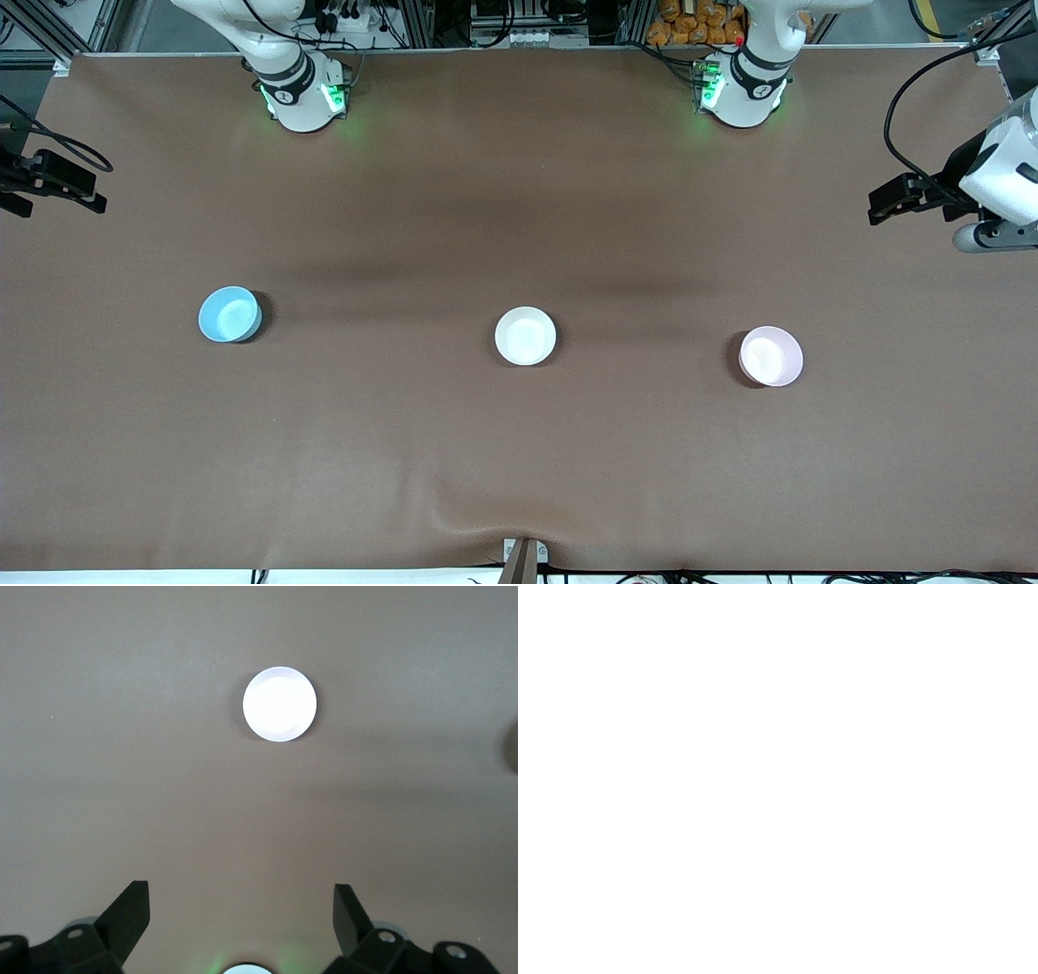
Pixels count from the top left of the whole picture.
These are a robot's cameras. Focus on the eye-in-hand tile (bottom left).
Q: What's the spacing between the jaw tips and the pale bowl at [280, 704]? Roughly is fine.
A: 44 cm
